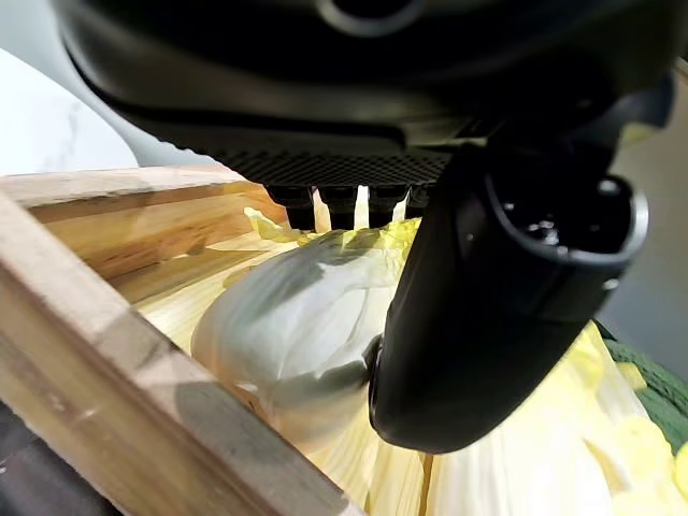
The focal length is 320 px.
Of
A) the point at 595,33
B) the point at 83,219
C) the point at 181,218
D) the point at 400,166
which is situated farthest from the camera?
the point at 181,218

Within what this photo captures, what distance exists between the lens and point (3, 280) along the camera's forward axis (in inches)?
2.99

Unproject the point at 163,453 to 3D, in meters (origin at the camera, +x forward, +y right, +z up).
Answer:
(0.075, -0.045, -0.042)

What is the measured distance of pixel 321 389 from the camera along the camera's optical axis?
0.285ft

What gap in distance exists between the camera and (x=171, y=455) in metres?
0.07

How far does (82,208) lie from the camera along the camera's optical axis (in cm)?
10.8

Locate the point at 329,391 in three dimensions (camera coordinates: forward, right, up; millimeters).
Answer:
(88, -8, -33)

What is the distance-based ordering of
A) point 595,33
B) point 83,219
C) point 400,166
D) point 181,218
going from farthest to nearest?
point 181,218 > point 83,219 > point 400,166 > point 595,33

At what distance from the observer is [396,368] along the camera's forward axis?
6.9 centimetres

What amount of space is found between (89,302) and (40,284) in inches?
0.42

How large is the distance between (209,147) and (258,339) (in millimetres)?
50

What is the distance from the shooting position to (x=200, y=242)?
0.18 m

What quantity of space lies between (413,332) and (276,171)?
4.9 cm

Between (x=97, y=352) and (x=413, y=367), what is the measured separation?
7.1cm

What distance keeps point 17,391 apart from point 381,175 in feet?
0.36

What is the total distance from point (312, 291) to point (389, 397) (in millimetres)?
42

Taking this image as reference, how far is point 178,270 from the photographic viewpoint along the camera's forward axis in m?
0.16

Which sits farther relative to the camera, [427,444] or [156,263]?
[156,263]

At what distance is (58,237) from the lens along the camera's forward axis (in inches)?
4.14

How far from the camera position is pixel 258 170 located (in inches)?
3.06

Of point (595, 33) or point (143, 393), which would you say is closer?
point (595, 33)

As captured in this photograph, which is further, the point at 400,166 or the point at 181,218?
the point at 181,218

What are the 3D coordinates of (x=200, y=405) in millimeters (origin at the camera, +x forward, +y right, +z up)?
(77, -38, -32)
